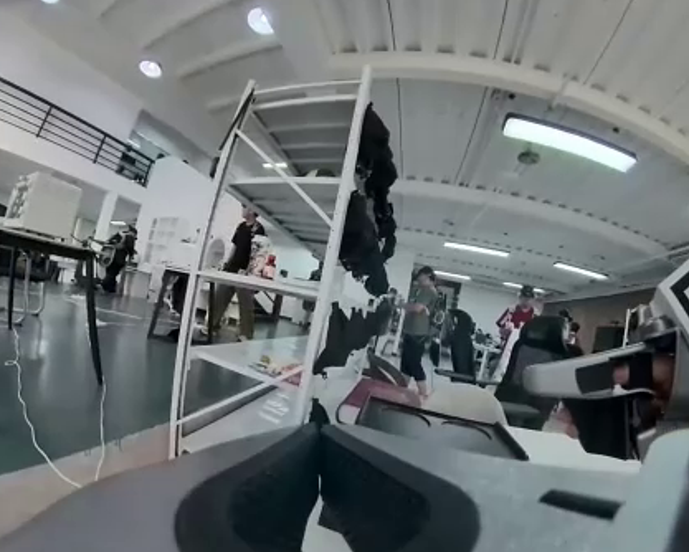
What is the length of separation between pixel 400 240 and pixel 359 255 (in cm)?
429.6

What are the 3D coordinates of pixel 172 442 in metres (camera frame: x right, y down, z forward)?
(-0.763, 0.743, 0.814)

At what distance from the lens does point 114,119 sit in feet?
12.221

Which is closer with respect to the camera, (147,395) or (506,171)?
(147,395)

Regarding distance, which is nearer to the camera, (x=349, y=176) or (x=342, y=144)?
(x=349, y=176)

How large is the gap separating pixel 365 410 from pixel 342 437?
0.933 ft

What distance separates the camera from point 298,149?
141.4 centimetres

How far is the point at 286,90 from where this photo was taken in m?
0.993

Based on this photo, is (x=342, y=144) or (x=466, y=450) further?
(x=342, y=144)

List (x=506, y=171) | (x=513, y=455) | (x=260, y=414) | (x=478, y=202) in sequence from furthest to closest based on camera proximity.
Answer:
(x=478, y=202), (x=506, y=171), (x=260, y=414), (x=513, y=455)

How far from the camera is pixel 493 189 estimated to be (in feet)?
10.216

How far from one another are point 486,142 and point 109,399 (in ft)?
11.772

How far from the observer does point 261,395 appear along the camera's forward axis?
66.31 inches

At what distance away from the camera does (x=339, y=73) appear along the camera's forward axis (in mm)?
1668

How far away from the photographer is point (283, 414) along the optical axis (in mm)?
1486

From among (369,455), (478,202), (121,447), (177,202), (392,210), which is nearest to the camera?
(369,455)

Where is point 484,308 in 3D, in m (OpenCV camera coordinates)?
(2.918, 0.614, 4.876)

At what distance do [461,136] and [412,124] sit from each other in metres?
0.515

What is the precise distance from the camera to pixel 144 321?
8.104 feet

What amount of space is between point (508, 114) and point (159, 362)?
315.9 centimetres

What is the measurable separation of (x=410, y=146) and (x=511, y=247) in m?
3.189

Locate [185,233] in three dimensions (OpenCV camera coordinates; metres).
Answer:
(-3.039, -0.885, 4.262)

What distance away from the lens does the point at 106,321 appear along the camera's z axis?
1977 millimetres
